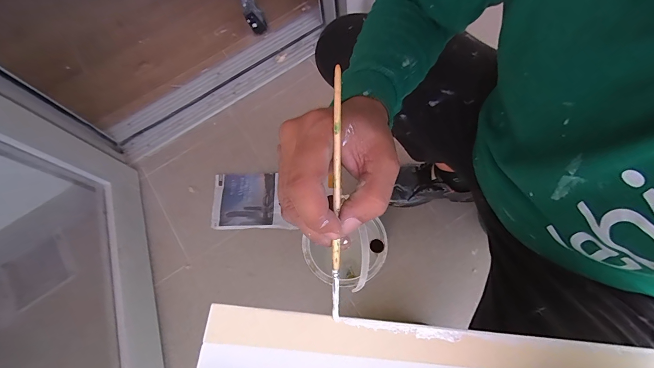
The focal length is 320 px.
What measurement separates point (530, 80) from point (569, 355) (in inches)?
9.03

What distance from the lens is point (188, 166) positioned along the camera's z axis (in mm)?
962

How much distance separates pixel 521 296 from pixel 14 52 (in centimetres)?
162.1

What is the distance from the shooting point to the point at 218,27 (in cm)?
107.0

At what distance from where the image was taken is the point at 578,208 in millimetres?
272

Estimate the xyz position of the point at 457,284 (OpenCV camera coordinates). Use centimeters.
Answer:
(31.6, 24.4, 78.6)

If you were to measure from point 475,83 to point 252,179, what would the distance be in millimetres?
643

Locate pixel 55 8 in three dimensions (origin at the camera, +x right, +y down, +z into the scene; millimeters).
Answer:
(-951, -617, 1134)

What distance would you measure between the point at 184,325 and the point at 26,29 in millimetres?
1149

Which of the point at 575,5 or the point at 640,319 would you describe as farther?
the point at 640,319

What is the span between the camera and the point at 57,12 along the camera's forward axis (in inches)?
44.76

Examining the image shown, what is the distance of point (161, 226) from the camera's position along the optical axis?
90.9 centimetres

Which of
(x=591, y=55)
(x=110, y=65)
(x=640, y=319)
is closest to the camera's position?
(x=591, y=55)

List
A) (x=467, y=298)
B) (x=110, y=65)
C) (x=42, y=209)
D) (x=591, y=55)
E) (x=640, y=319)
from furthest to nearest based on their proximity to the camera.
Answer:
(x=110, y=65) → (x=42, y=209) → (x=467, y=298) → (x=640, y=319) → (x=591, y=55)

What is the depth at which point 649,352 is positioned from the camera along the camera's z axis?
0.851 feet

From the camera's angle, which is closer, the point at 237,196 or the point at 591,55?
the point at 591,55

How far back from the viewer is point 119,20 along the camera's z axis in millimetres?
1161

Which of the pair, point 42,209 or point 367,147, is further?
point 42,209

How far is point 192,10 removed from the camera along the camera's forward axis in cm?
109.1

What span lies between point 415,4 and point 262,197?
25.86 inches

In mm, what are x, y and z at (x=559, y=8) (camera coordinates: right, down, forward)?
(170, -129, 237)

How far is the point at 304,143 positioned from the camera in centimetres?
20.6

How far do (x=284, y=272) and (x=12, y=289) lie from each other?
72.9 cm
